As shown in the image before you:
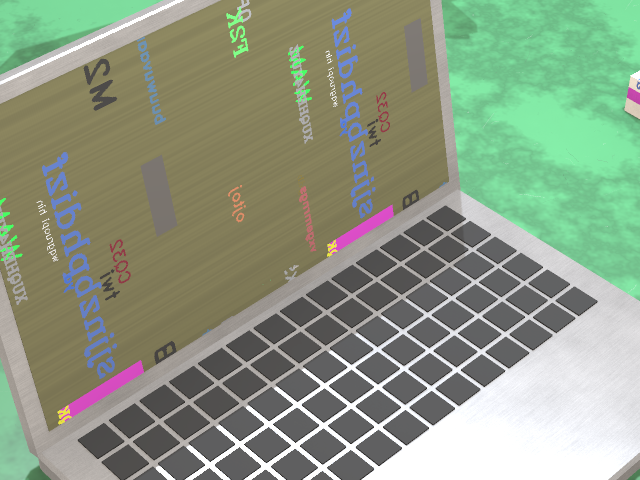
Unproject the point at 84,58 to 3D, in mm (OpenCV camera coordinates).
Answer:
(-105, -81, 647)

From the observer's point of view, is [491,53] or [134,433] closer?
[134,433]

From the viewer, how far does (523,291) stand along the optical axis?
789 millimetres

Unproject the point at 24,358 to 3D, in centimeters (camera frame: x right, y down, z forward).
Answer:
(-13.7, 5.5, 67.5)

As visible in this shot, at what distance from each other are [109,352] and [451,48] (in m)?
0.390

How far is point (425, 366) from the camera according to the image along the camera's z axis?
745 millimetres

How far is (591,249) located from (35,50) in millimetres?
402

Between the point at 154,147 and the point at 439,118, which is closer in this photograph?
the point at 154,147

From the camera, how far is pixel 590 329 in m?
0.769

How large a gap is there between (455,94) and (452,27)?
0.081m

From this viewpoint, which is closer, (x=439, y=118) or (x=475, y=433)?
(x=475, y=433)

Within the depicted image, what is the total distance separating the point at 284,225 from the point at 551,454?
182 mm

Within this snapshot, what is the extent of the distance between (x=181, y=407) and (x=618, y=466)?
0.215 m

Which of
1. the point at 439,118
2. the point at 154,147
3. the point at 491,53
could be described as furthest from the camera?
the point at 491,53

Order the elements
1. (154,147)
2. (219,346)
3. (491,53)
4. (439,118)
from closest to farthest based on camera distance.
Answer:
(154,147) → (219,346) → (439,118) → (491,53)

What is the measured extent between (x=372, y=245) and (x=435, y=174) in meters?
0.059

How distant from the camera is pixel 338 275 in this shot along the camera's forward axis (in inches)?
31.39

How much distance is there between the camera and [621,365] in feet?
2.457

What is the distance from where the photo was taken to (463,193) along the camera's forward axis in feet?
2.804

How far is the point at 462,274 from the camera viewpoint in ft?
2.627

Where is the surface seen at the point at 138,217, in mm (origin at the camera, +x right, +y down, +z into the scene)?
(-87, -11, 696)

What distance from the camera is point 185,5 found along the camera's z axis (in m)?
0.677

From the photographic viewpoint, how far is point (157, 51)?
673 millimetres
